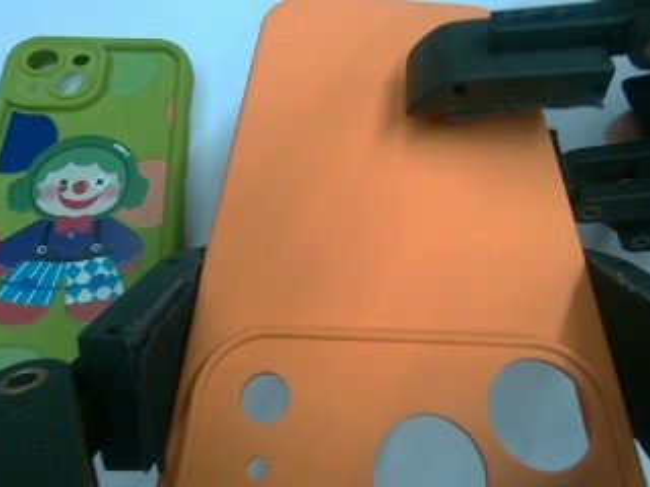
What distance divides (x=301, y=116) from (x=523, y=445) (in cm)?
13.8

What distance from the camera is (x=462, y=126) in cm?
9.2

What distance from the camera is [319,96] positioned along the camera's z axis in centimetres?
9.6

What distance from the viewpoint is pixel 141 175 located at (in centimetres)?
17.5

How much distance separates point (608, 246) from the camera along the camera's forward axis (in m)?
0.185

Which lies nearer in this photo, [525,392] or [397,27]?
[397,27]

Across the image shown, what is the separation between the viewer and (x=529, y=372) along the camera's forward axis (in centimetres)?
16.4

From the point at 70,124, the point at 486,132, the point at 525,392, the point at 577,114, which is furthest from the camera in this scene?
the point at 577,114

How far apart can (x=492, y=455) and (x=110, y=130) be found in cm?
18.0

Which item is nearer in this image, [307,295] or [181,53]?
[307,295]

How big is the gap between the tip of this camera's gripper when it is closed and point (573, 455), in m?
0.108

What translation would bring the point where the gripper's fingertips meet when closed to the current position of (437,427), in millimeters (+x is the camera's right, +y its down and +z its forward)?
(24, 58, 41)

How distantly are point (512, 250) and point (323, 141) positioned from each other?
43mm

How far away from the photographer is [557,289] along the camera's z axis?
0.075 meters

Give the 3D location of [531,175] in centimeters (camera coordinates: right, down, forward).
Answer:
(4.1, -1.4, 8.5)

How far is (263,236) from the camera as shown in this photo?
0.081 meters

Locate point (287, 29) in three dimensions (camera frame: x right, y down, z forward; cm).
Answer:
(-0.9, -5.3, 10.9)

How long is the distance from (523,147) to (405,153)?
2.5 cm

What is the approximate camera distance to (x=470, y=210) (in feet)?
0.269

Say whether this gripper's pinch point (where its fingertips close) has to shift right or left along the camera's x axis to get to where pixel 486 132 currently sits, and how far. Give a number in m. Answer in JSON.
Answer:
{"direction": "right", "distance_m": 0.018}

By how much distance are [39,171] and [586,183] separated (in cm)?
18.8

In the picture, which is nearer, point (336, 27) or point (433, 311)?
point (433, 311)

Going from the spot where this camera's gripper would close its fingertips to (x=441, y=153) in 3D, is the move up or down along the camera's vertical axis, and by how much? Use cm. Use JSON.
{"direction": "up", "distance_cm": 2.6}

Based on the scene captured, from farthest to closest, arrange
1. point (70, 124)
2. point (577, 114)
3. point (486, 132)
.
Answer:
point (577, 114)
point (70, 124)
point (486, 132)

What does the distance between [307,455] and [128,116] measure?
167 millimetres

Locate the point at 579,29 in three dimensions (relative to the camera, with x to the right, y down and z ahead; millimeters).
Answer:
(45, -38, 75)

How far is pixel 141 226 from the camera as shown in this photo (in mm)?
166
